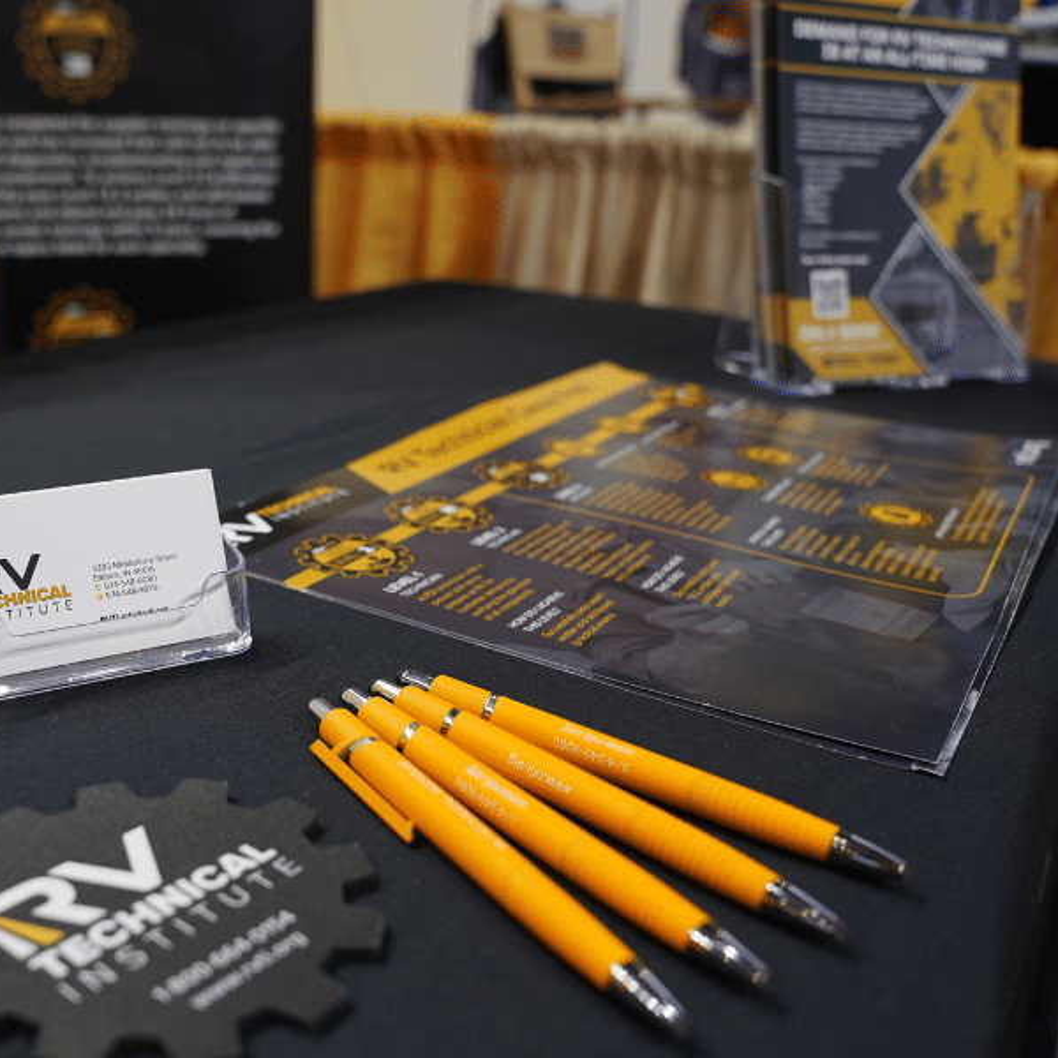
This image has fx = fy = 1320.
point-to-point distance the pen clip @ (367, 792)–the yellow and black flyer @ (692, 547): 22 cm
farther from camera (the pen clip @ (367, 792) vs the spot at pixel (194, 896)): the pen clip @ (367, 792)
depth at the yellow and black flyer @ (692, 547): 51 cm
distance camera to the spot at pixel (879, 774): 36 cm
the yellow pen @ (669, 780) depth: 34 cm
measured depth of the spot at pixel (268, 896): 30 cm
sensor-to-spot at pixel (873, 905) distance: 31 cm
3D distance between the spot at pixel (879, 774) and the yellow pen @ (669, 780): 7 cm
